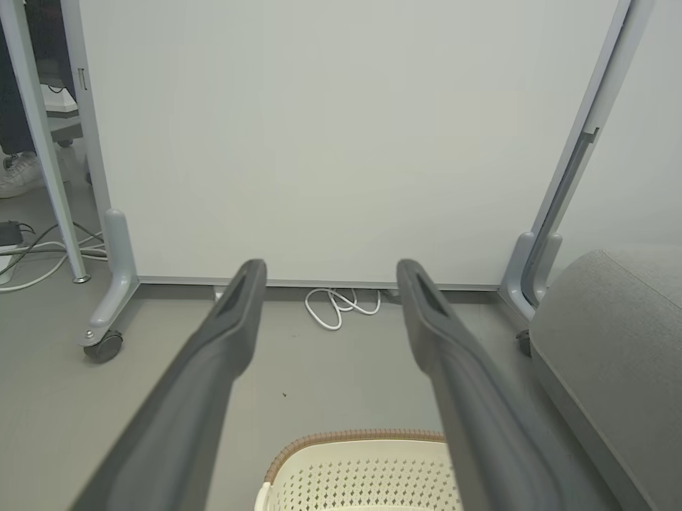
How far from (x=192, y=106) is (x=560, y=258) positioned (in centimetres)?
95.4

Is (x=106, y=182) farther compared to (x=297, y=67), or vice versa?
(x=106, y=182)

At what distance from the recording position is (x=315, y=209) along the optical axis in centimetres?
76.2

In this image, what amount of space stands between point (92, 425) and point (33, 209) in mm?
1005

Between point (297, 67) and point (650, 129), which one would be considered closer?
point (297, 67)

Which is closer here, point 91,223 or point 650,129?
point 650,129

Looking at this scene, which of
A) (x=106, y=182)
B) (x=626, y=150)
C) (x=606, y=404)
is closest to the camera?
(x=606, y=404)

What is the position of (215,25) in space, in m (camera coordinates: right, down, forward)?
(-0.214, -0.394, 0.571)

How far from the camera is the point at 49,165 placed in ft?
2.537

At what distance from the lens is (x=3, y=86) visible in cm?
115.0

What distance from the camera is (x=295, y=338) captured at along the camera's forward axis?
31.02 inches

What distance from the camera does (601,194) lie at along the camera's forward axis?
81.9 centimetres

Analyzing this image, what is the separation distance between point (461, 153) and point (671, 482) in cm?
61.4

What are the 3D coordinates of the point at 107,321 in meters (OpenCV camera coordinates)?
(-0.457, 0.131, 0.676)

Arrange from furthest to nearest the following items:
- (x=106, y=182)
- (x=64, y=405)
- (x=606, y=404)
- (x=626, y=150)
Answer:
(x=626, y=150) > (x=106, y=182) > (x=64, y=405) > (x=606, y=404)

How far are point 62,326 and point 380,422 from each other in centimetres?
70.2

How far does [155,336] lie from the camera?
2.454 feet

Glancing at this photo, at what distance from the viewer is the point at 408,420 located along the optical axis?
0.640 meters

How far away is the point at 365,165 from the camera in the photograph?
0.723m

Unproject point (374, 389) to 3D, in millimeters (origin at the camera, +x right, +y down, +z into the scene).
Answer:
(68, 265, 691)

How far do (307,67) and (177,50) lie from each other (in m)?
0.228

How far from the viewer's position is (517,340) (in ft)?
2.816

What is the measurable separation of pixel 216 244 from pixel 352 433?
51.7 centimetres
